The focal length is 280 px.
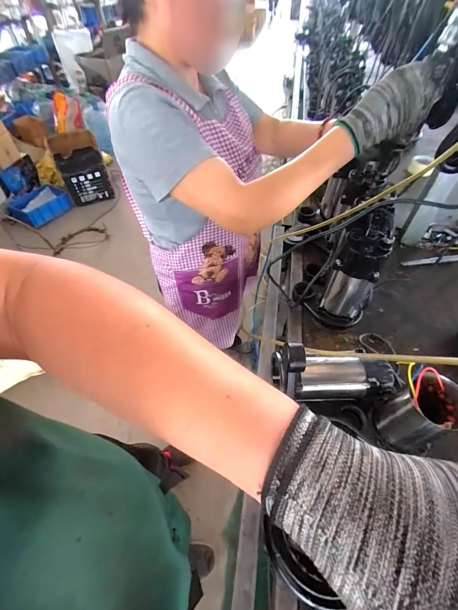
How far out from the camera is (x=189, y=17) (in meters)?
0.491

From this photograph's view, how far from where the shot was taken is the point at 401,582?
0.324 ft

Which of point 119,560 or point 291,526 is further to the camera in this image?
point 119,560

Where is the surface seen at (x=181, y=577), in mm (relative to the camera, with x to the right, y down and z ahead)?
(-48, 269, 282)

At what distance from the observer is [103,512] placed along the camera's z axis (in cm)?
24.4

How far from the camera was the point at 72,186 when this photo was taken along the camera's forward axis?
2269 millimetres

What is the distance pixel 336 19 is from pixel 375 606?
2.534 metres

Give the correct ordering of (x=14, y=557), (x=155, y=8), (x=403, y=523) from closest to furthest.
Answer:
1. (x=403, y=523)
2. (x=14, y=557)
3. (x=155, y=8)

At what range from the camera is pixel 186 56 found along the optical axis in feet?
2.143

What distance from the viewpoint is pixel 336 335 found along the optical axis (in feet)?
2.387

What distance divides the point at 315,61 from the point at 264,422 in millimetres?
2293

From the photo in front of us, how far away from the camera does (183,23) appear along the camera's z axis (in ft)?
1.679

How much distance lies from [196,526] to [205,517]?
4.6 cm

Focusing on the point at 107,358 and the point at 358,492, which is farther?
the point at 107,358

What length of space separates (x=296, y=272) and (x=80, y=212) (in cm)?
222.7

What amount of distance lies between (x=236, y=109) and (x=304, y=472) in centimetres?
73.3

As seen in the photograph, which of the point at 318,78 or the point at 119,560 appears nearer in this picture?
the point at 119,560

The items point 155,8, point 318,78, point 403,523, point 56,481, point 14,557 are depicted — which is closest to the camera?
point 403,523

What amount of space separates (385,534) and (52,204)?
2.817 metres

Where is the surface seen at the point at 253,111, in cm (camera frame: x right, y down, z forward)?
(5.9, -46.8, 67.5)

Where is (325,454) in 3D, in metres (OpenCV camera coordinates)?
(0.044, 0.068, 0.131)

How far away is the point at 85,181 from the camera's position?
2215 millimetres

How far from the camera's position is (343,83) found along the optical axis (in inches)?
44.18
